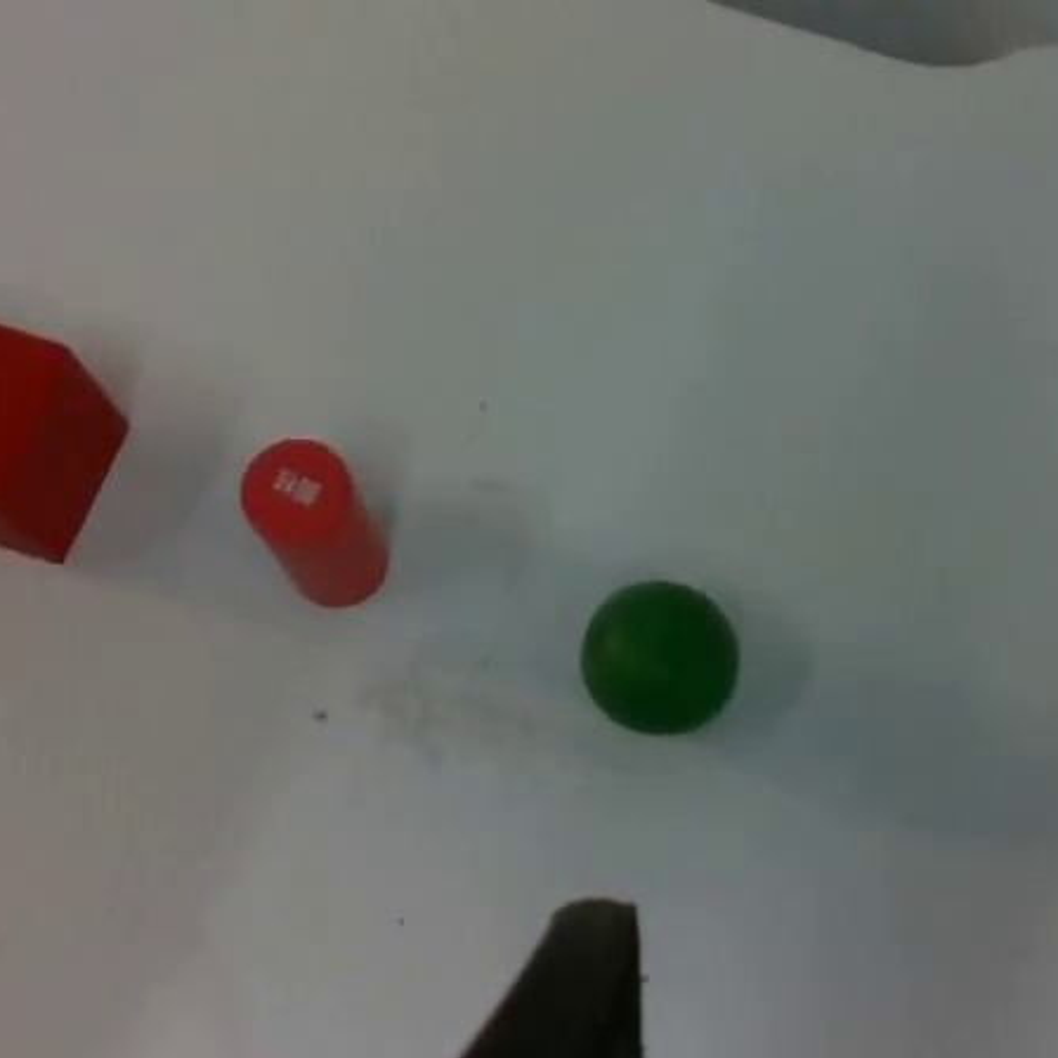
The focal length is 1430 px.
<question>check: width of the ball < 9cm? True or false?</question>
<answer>true</answer>
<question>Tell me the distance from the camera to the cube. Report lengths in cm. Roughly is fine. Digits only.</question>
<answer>39</answer>
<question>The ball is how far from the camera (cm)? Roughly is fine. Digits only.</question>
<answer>39</answer>
